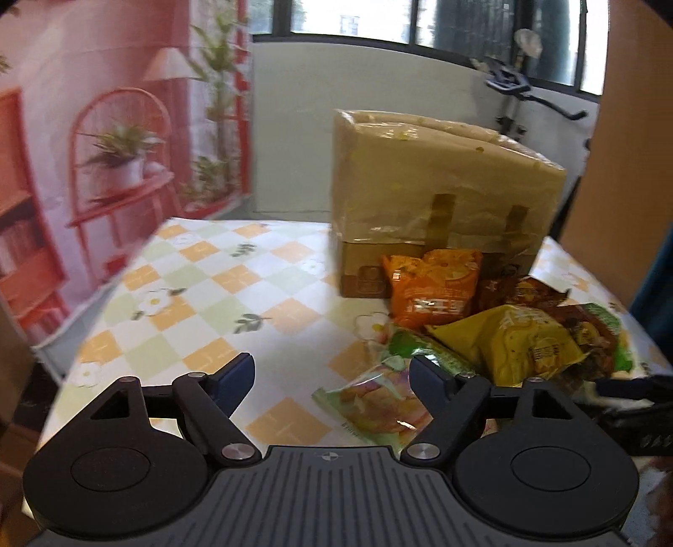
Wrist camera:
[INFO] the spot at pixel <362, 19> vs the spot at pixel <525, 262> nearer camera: the spot at pixel <525, 262>
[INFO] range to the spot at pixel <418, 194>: 0.30 meters
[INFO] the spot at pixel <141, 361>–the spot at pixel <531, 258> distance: 0.47 meters
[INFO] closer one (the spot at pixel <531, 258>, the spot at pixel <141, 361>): the spot at pixel <141, 361>
